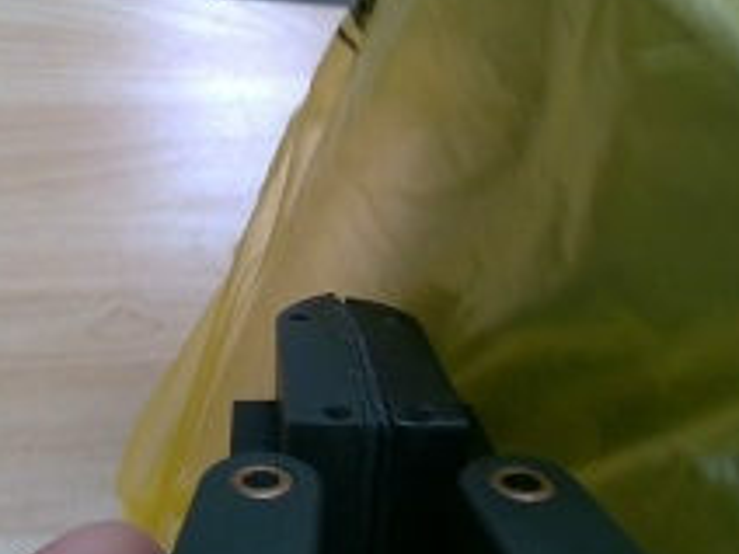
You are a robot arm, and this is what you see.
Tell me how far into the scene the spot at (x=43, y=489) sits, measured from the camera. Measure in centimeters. Roughly 17.6 centimeters.
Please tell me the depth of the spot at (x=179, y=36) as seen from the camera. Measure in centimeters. Roughly 32.4 centimeters.
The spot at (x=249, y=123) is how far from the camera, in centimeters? Roughly 29.7 centimeters.
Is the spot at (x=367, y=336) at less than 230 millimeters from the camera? Yes.
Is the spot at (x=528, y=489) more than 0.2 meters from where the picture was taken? No.
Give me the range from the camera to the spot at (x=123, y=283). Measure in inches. Roughly 8.9 inches.
